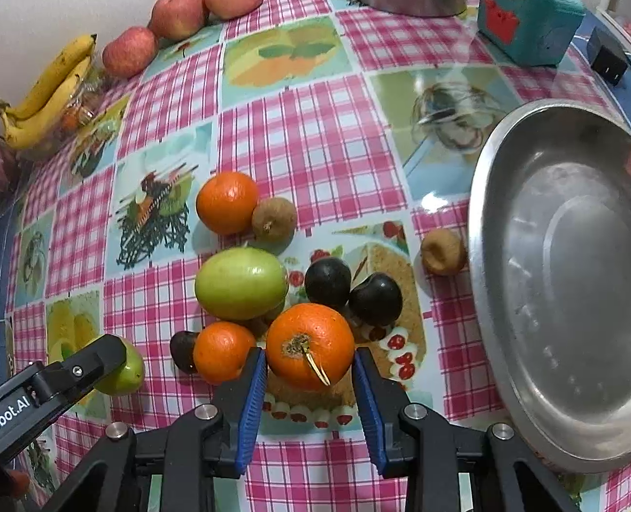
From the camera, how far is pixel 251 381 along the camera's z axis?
3.49 inches

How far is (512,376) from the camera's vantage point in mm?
109

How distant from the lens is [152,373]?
179 millimetres

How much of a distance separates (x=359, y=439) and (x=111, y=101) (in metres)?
0.467

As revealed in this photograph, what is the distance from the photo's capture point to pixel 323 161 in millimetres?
191

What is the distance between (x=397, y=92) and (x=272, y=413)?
0.767 ft

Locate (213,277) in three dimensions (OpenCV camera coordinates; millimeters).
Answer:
(-52, 11, 147)

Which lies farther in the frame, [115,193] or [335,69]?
[115,193]

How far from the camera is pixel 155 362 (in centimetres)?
18.1

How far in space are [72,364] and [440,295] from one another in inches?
7.57

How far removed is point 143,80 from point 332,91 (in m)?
0.261

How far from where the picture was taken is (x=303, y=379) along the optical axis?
10.1 centimetres

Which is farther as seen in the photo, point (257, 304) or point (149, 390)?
point (149, 390)

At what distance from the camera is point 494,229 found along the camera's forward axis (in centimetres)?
14.3

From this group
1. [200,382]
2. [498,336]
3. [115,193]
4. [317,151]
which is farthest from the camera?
[115,193]

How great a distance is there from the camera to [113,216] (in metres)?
0.229

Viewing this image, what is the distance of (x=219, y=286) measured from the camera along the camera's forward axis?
0.477 feet

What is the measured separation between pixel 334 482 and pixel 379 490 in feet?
0.089

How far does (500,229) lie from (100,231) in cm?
31.9

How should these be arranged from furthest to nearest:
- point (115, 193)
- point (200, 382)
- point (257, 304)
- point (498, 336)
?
point (115, 193)
point (200, 382)
point (257, 304)
point (498, 336)

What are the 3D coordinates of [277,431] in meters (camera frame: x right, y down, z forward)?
(-0.022, 0.102, 0.152)

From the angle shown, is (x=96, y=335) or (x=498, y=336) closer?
(x=498, y=336)

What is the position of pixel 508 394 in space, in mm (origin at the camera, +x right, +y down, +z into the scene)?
(87, 60, 102)
